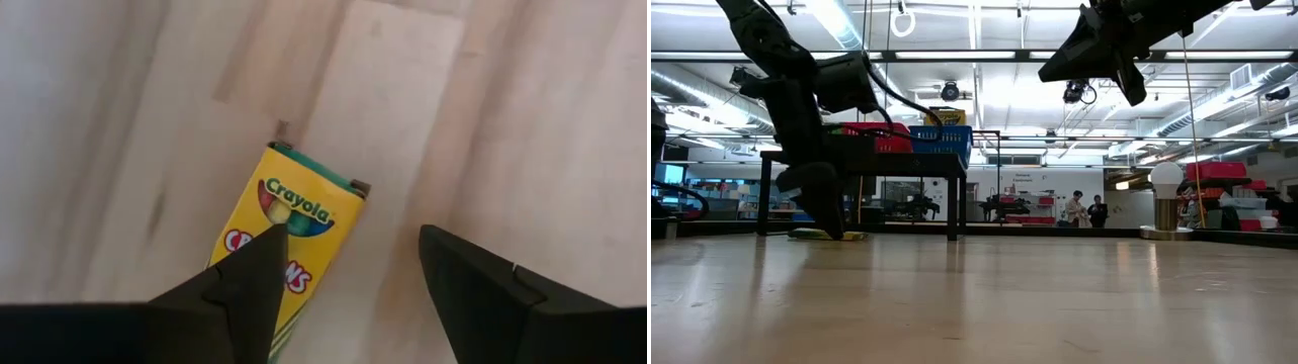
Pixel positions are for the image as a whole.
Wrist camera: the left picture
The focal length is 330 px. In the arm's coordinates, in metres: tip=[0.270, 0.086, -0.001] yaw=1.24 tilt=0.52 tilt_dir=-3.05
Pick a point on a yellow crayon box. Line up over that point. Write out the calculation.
Yellow crayon box: at (295, 216)
Going straight down, the gripper lands at: (359, 241)
Offset right in the picture ≈ -0.019 m
Offset up in the picture ≈ 0.008 m
Picture right, in the arm's axes = (cos(yaw), sin(yaw)) = (cos(1.24), sin(1.24)) = (0.325, 0.946)
Picture up, in the arm's axes = (-sin(yaw), cos(yaw)) = (-0.946, 0.325)
Move = offset right × picture right + offset up × picture up = -0.019 × (0.325, 0.946) + 0.008 × (-0.946, 0.325) = (-0.014, -0.015) m
New position = tip + move = (0.270, 0.086) + (-0.014, -0.015) = (0.256, 0.071) m
Distance to move = √((-0.014)² + (-0.015)²) = 0.021 m
Lined up to begin with (within 0.02 m)? 0.021 ≥ 0.02, so no
